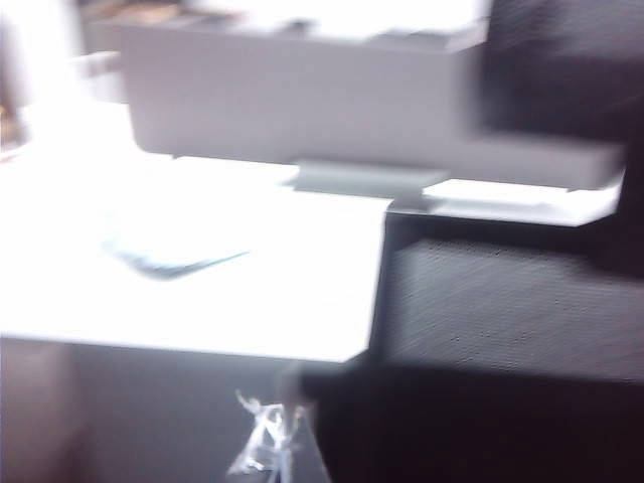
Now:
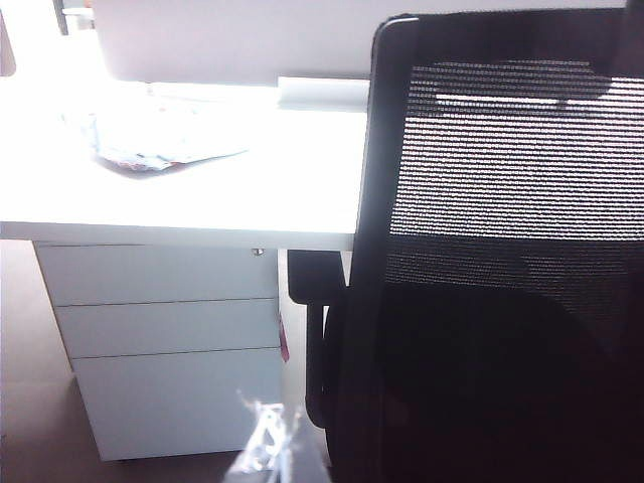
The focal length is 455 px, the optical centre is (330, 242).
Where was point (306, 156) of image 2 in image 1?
[315, 254]
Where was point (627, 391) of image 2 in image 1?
out of view
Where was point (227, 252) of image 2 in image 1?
hidden
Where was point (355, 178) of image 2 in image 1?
[360, 285]
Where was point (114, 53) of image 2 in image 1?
[142, 127]
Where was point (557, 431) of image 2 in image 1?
out of view
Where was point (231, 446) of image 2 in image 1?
out of view
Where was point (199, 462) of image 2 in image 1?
out of view
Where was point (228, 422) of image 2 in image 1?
out of view
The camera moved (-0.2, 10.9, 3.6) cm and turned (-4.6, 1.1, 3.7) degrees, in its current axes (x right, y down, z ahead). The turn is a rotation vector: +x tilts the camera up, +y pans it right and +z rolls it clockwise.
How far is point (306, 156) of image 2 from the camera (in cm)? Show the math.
In image 1: (315, 254)
Lens distortion: small
Corrected for the turn = (315, 254) rotated by (4.6, -1.1, -3.7) degrees = (306, 219)
Shift in y = 219 - 156 = 63 px
Pixels from centre = 219 - 242 = -23 px
Depth = (focal length * move down - pixels from centre * move ahead) / shift = (455 * 10.9 - (-23) * 3.6) / 63 = (4959.5 - (-82.8)) / 63 = 5042.3 / 63 = 80.0 cm
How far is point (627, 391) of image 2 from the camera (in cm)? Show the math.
In image 1: out of view, so can't triangulate
Depth by eye ~ 62.1 cm
